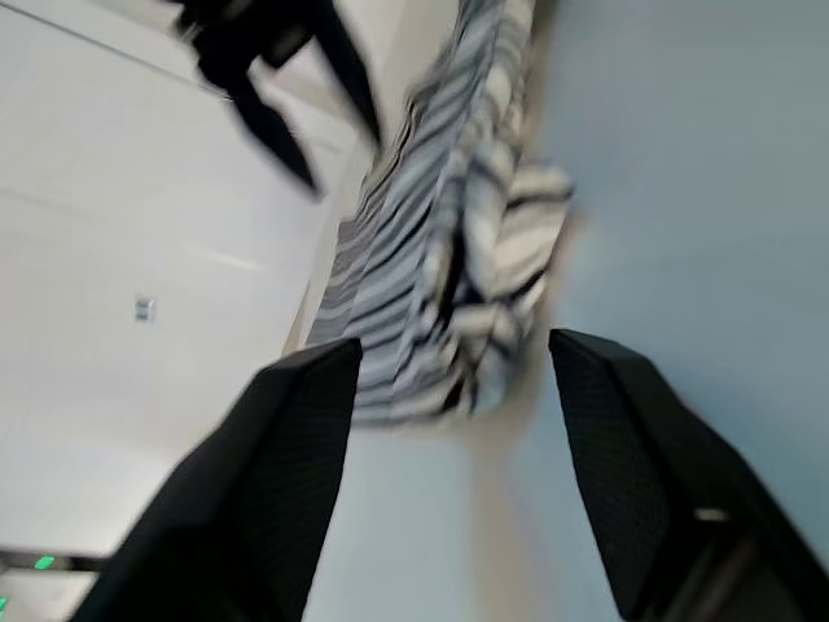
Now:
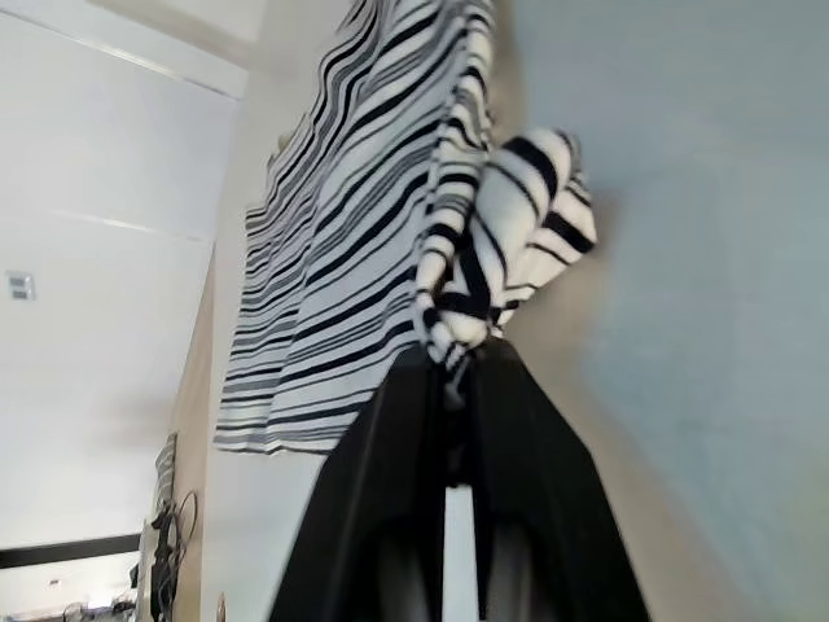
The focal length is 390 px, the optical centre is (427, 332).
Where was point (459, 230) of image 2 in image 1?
moved
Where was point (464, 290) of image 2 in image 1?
moved
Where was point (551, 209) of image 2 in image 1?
moved
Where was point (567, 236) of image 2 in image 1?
moved
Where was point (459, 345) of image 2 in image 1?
moved
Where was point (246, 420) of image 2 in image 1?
hidden
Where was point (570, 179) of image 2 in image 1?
moved
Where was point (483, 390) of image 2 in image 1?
on the gripper
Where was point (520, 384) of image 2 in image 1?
on the gripper
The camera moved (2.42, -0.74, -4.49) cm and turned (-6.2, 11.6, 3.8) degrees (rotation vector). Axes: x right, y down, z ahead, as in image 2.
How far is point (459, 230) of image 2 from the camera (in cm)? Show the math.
Same point in image 1: it moved, so can't triangulate
Depth ≈ 8.5 cm
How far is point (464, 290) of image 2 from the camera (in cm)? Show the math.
Same point in image 1: it moved, so can't triangulate
Depth ≈ 7.9 cm
